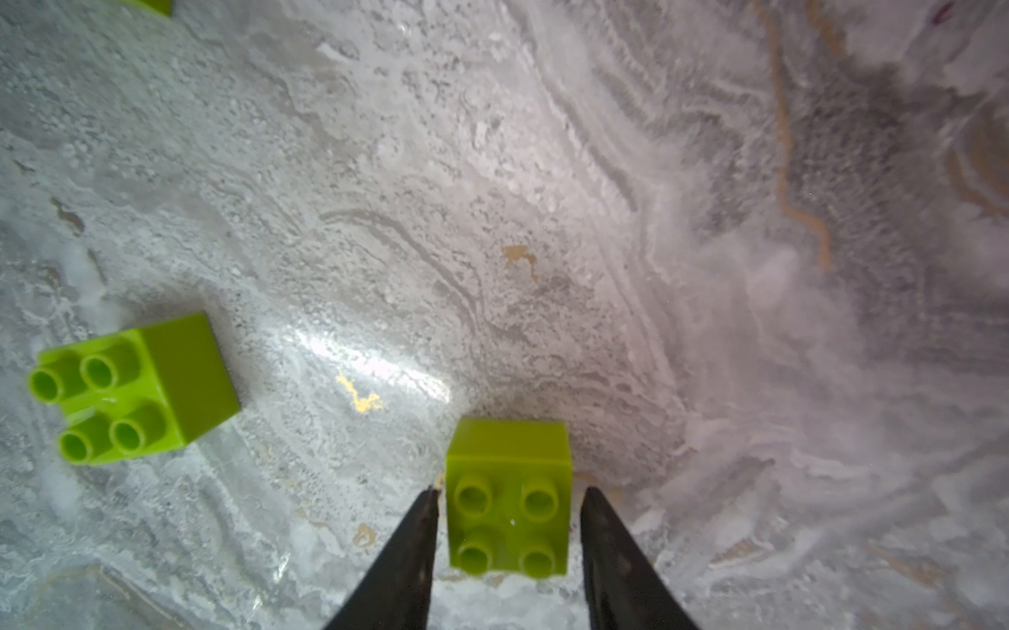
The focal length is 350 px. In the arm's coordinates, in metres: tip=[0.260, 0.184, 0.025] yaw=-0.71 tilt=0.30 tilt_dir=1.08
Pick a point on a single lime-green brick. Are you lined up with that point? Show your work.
Single lime-green brick: at (508, 496)
Where the gripper would land: (507, 510)
Offset right in the picture ≈ 0.001 m
Offset up in the picture ≈ 0.008 m
Picture right, in the arm's axes = (cos(yaw), sin(yaw)) = (cos(-0.71), sin(-0.71)) = (0.758, -0.652)
Picture up, in the arm's axes = (-sin(yaw), cos(yaw)) = (0.652, 0.758)
Move = offset right × picture right + offset up × picture up = 0.001 × (0.758, -0.652) + 0.008 × (0.652, 0.758) = (0.006, 0.005) m
Goal = tip + move = (0.260, 0.184) + (0.006, 0.005) = (0.266, 0.189) m
Length of the move = √(0.006² + 0.005²) = 0.008 m
Lined up (within 0.02 m)? 0.008 < 0.02, so yes
